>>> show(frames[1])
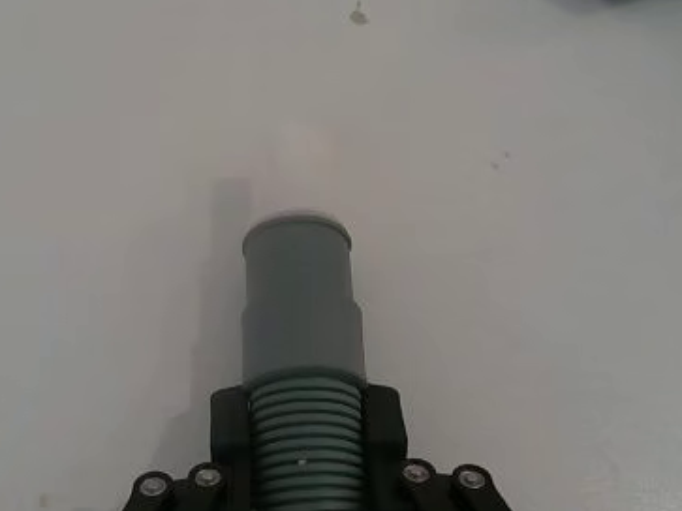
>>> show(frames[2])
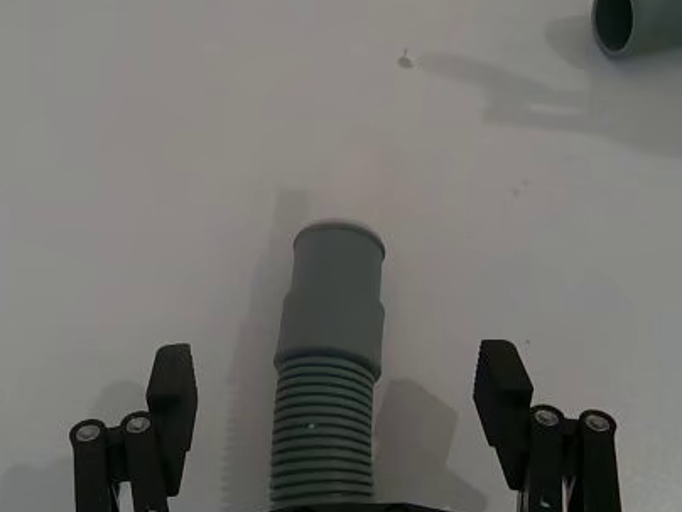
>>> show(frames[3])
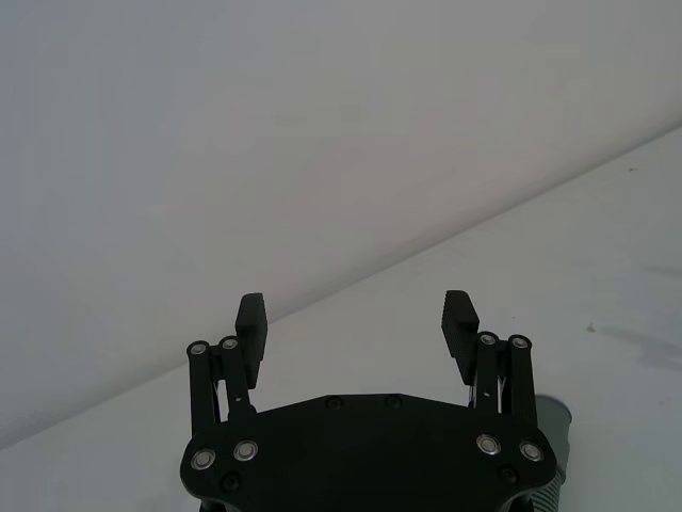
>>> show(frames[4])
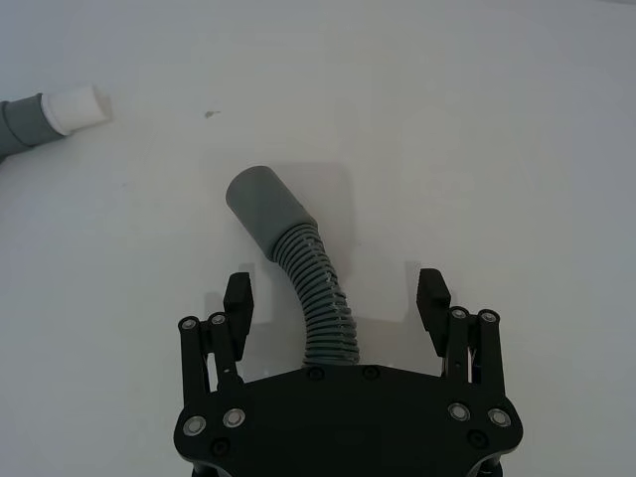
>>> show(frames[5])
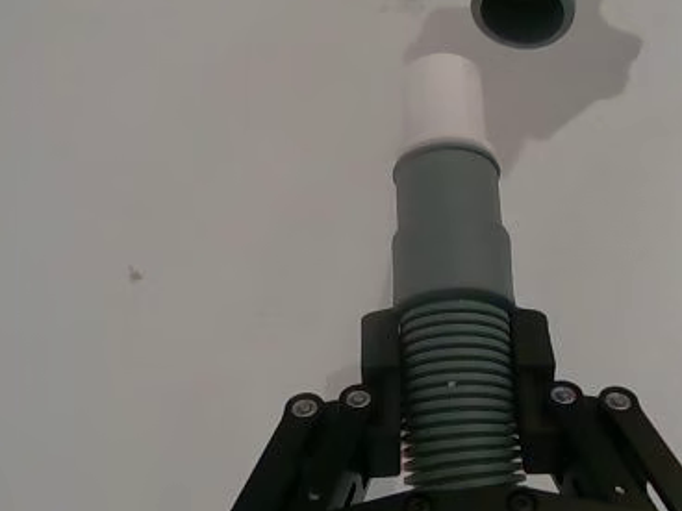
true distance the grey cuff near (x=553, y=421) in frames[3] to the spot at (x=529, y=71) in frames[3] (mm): 336
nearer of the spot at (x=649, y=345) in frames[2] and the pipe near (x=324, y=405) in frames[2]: pipe near (x=324, y=405) in frames[2]
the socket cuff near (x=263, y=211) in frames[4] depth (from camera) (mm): 172
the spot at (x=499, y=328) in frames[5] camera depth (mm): 151
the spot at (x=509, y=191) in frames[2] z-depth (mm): 216
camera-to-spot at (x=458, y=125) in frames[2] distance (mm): 228
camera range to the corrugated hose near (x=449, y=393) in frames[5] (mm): 145
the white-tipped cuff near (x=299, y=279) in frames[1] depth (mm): 165
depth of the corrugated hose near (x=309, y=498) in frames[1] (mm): 139
